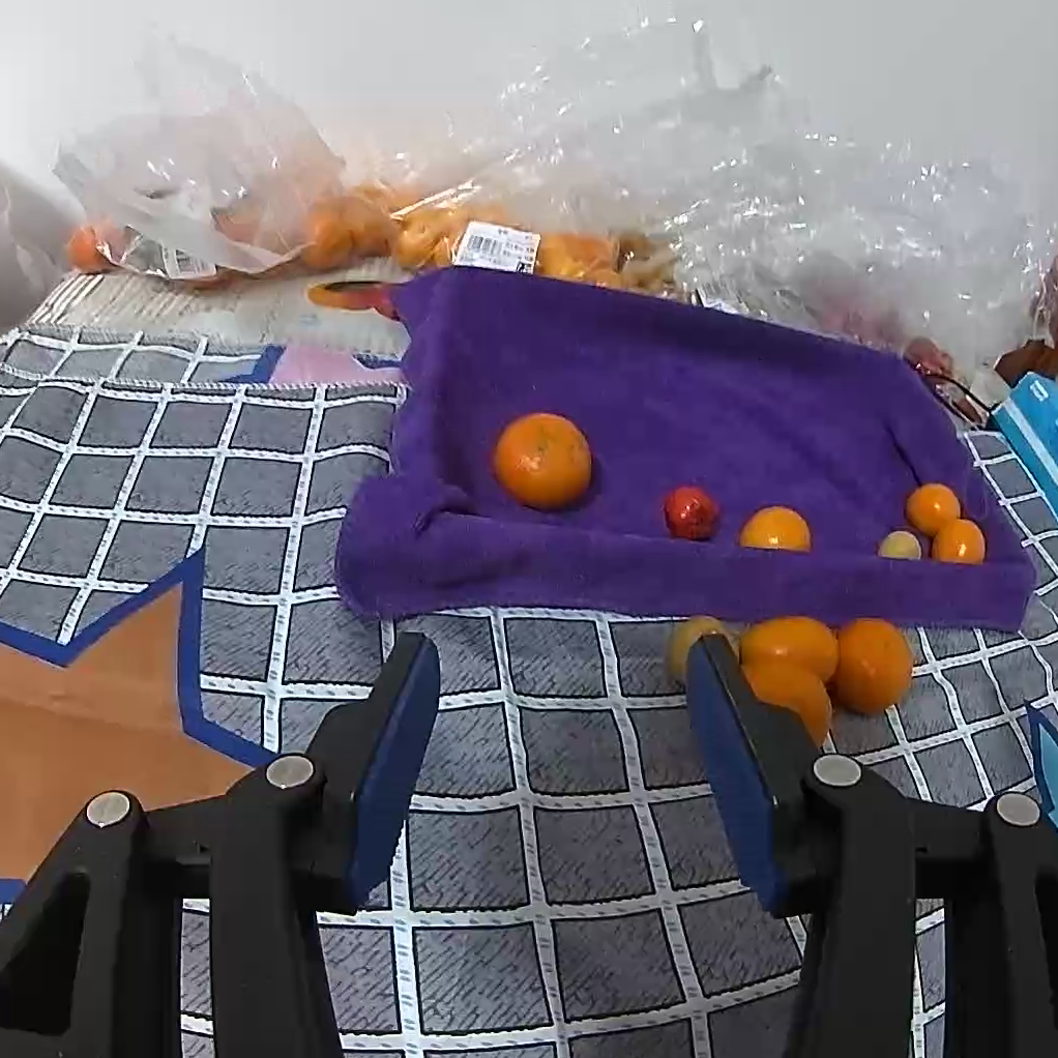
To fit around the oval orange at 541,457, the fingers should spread 4.2 cm.
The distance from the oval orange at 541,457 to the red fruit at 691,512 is 7.0 cm.
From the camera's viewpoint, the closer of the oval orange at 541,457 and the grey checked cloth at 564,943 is the grey checked cloth.
